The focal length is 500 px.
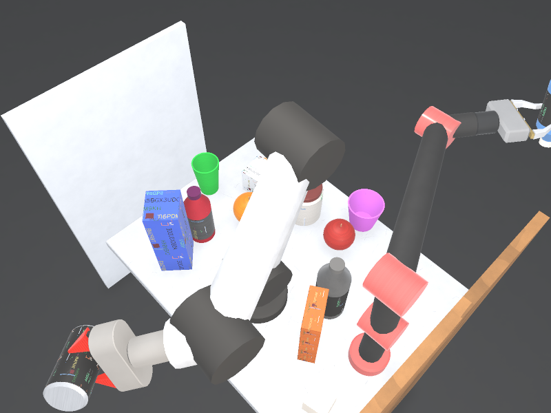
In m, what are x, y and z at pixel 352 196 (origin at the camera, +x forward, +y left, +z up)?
(1.192, -0.183, 0.024)

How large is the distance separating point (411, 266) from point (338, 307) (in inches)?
13.92

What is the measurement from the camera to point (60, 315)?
6.122 feet

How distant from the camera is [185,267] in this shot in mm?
1147

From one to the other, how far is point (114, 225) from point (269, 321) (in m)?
0.858

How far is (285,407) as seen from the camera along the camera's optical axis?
98.4cm

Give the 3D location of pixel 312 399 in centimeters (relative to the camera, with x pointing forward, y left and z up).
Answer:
(94.6, -7.0, -36.5)

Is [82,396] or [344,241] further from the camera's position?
[344,241]

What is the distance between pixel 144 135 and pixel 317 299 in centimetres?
88.8

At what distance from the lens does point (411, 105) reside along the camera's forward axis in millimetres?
2511

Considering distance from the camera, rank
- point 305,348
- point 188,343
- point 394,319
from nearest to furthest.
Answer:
point 188,343, point 394,319, point 305,348

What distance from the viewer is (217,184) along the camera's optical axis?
1.269 m

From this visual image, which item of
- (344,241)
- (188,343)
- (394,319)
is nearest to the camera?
(188,343)

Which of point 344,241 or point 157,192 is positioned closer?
point 157,192

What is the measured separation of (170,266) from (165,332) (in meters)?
0.408

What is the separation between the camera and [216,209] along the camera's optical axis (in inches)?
49.42

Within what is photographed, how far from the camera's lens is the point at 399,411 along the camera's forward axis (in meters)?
1.674

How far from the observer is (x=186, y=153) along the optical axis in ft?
5.804

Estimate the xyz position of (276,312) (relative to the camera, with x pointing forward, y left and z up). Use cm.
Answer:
(106.7, -0.2, -22.7)

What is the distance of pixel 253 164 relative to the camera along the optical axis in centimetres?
124.5

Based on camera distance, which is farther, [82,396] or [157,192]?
[157,192]

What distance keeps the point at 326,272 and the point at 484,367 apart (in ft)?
3.596

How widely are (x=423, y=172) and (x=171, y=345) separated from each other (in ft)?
1.654
